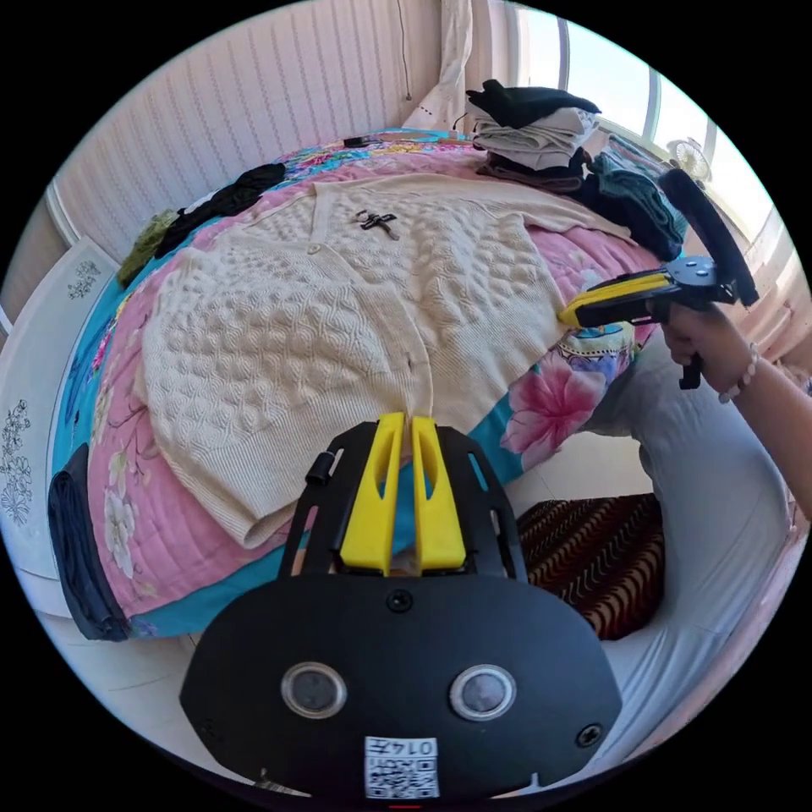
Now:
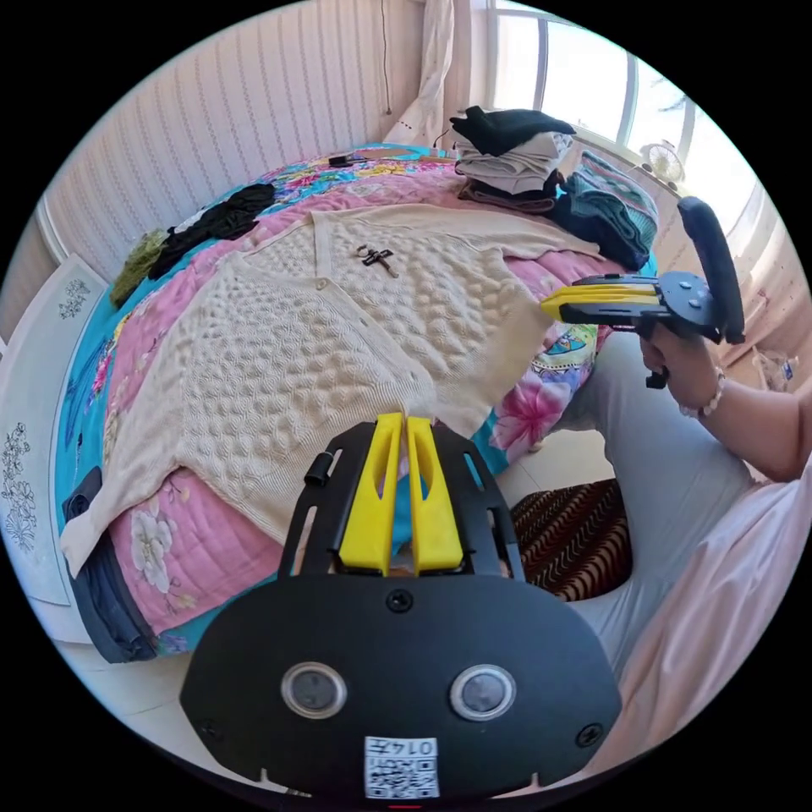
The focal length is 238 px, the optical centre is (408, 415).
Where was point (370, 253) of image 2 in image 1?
[371, 217]
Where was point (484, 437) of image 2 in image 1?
[493, 433]
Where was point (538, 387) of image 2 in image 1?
[566, 376]
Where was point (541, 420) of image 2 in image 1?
[569, 418]
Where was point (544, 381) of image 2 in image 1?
[574, 369]
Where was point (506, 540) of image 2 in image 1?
on the gripper
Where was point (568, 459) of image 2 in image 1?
[586, 465]
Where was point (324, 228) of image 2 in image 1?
[326, 198]
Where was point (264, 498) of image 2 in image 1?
[213, 491]
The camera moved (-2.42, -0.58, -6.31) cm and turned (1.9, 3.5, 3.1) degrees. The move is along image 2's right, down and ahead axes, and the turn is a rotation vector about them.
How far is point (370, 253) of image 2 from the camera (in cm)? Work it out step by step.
In image 1: (371, 217)
Lens distortion: too large to triangulate
Estimated depth ≈ 34.9 cm
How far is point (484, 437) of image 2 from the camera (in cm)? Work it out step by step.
In image 1: (493, 433)
Lens distortion: small
Corrected for the turn = (493, 433) rotated by (-1.9, -3.5, -3.1) degrees = (478, 436)
Parallax in x = 478 - 484 = -6 px, too small to triangulate
Estimated depth ≈ 28.1 cm
